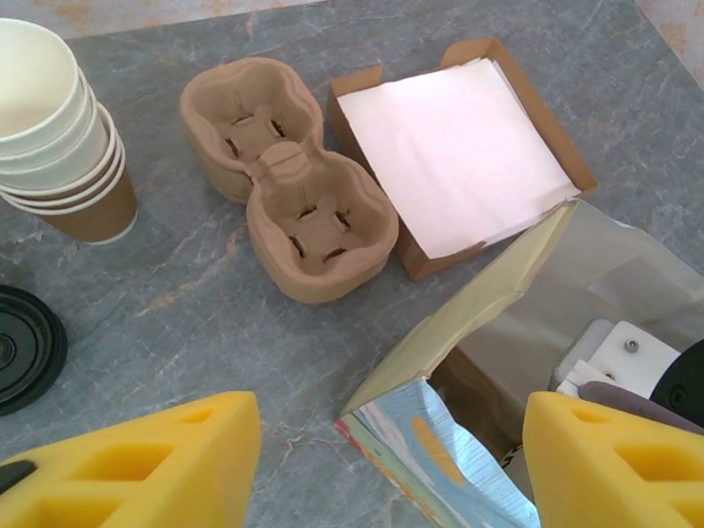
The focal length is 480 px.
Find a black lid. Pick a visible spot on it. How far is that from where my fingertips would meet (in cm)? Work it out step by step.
Where the fingertips would meet: at (391, 413), depth ≈ 9.4 cm
Black lid: at (33, 341), depth ≈ 35.0 cm
Ahead = object depth - fingertip depth = 35.0 - 9.4 = 25.6 cm
Right of the fingertips ≈ -26.0 cm
Down from the fingertips ≈ 4.3 cm
Straight-line distance = √(ahead² + right² + down²) = √(25.6² + (-26.0)² + 4.3²) = 36.7 cm
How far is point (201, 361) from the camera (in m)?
0.40
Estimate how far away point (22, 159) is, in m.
0.28
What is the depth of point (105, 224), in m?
0.39
